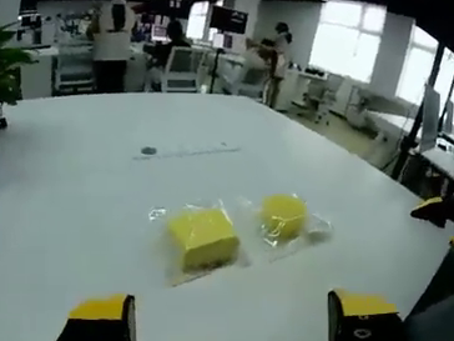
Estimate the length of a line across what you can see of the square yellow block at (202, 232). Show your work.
Actual span ≈ 9.4 cm
Edges: (196, 207), (211, 269)
Span in the image = √((211 − 196)² + (269 − 207)²) = 64 px
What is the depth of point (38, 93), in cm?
229.0
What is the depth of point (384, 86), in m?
4.245
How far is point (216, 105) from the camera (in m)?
1.109
